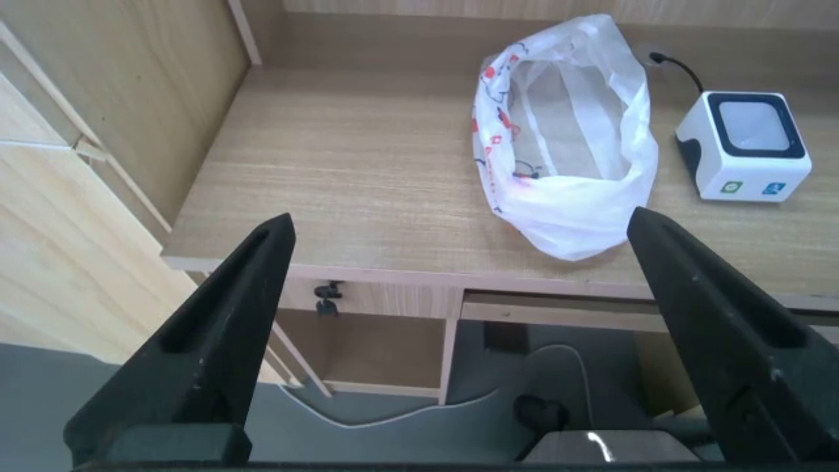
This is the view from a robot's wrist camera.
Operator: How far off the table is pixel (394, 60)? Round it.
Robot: 0 cm
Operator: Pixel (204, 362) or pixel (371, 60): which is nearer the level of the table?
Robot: Pixel (371, 60)
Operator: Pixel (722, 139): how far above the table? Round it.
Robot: 6 cm
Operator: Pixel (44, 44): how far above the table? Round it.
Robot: 18 cm
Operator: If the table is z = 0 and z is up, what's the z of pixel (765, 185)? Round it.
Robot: 3 cm
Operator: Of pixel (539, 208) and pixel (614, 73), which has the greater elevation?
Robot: Pixel (539, 208)
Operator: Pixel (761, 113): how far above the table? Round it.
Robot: 6 cm
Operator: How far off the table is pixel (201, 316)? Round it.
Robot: 30 cm
